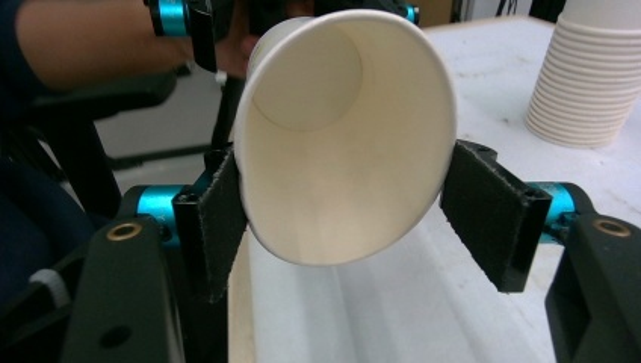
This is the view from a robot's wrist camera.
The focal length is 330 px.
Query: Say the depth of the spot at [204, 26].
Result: About 12.2 centimeters from the camera.
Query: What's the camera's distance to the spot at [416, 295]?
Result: It's roughly 18.8 centimeters from the lens.
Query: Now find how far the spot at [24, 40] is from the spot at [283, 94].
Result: Roughly 31.3 centimeters in a straight line.
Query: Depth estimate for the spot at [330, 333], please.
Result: The spot at [330, 333] sits about 17.6 centimeters away.
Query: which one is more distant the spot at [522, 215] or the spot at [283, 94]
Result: The spot at [283, 94] is farther.
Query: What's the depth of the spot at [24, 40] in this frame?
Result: Around 29.4 centimeters.
